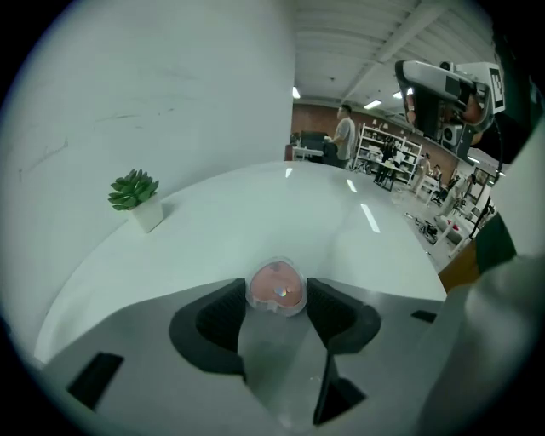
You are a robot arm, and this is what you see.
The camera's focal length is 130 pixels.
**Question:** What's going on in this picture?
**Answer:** A gripper with black fingers holds a small clear-edged, pinkish item above a glossy white table, while people stand and sit around a workshop-like room beyond.

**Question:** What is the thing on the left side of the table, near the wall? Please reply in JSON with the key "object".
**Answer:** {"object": "small green potted plant in a white pot"}

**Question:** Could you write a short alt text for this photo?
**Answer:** Fisheye view of a robot gripper holding a small pinkish object over a white table, with a busy workspace in the background.

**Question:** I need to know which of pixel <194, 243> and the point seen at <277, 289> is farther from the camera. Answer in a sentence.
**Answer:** I'd go with pixel <194, 243>.

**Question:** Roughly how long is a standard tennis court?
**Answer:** A standard tennis court is about 23.8 metres (78 feet) long.

